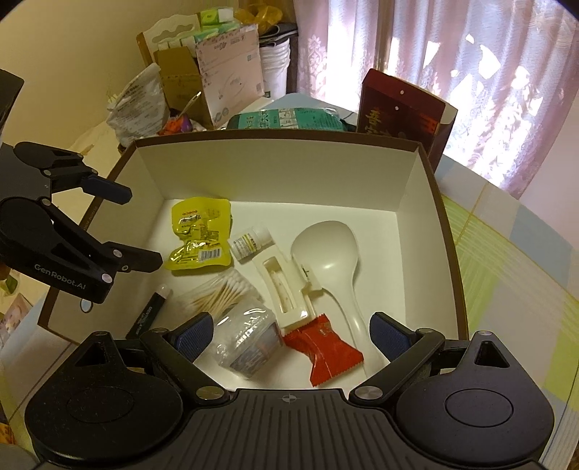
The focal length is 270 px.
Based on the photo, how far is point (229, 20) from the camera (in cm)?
85.8

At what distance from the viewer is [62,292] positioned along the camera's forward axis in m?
0.19

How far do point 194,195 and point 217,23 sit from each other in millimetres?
1079

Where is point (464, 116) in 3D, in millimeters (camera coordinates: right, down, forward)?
(843, -633, 960)

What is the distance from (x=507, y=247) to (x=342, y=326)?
10.84 inches

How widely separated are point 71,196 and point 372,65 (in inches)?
58.44

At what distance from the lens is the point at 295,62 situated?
4.145ft

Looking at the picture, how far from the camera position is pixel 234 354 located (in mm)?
183

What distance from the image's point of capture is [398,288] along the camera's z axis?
0.899ft

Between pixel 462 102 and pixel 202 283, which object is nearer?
pixel 202 283

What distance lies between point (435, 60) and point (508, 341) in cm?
118.4

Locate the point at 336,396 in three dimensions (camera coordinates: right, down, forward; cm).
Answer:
(1.2, 3.4, 5.7)

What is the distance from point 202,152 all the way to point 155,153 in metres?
0.07

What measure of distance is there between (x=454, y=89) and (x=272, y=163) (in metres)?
1.17

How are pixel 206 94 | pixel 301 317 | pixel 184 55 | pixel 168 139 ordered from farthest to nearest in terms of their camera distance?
pixel 206 94 > pixel 184 55 > pixel 168 139 > pixel 301 317

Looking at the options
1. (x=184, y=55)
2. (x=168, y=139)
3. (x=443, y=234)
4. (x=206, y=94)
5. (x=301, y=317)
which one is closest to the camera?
(x=443, y=234)

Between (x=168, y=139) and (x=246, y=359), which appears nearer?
(x=246, y=359)

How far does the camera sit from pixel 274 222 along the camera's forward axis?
0.34 meters

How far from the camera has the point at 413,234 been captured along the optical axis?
0.849 feet

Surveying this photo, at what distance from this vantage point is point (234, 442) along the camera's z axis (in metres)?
0.04

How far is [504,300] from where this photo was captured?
0.25m

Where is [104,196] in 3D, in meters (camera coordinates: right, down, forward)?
(-0.179, -0.054, 0.223)

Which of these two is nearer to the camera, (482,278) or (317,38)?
(482,278)
